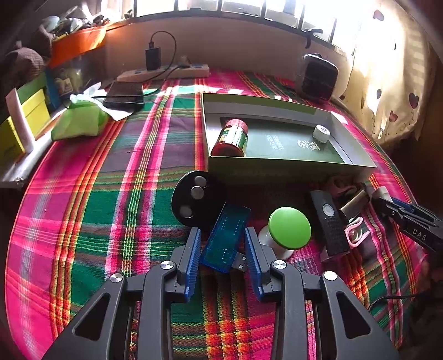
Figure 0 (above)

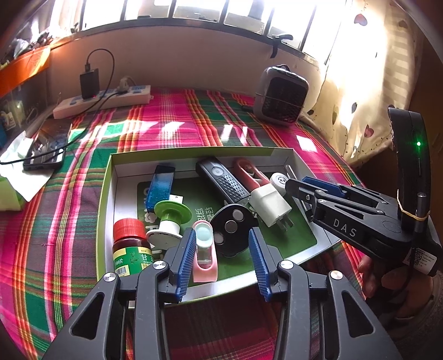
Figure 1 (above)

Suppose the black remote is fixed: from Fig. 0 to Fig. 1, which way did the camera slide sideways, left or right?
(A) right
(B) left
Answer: A
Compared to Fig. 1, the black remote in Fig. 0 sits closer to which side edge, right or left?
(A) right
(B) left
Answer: A
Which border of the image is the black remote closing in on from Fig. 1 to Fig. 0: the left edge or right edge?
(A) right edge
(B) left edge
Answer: A
